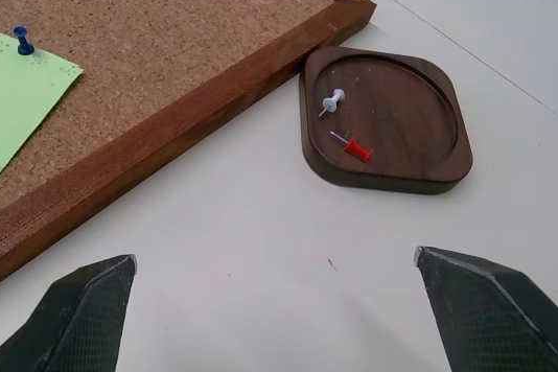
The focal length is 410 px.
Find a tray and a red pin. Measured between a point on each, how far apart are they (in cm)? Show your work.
Tray: at (437, 159), depth: about 21.3 cm
Red pin: at (353, 148), depth: about 20.2 cm
Offset across the image: about 4.7 cm
Depth offset = 21.3 - 20.2 = 1.1 cm
Total distance = sqrt(offset across the image^2 + depth offset^2) = sqrt(4.7^2 + 1.1^2) = 4.8 cm
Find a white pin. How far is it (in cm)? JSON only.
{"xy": [332, 100], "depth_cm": 21.4}
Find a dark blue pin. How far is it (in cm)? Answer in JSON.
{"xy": [22, 42], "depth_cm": 20.0}
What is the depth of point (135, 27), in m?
0.223
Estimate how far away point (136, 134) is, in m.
0.188
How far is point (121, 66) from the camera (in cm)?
20.9
